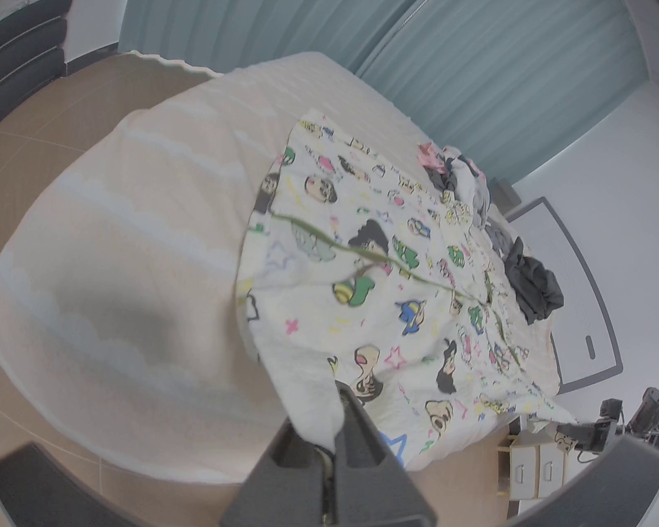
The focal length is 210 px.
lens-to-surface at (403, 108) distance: 1222 millimetres.
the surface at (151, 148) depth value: 137 millimetres.
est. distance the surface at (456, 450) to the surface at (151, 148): 517 millimetres.
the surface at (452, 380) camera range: 180 millimetres.
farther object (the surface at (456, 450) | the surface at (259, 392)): The surface at (456, 450).
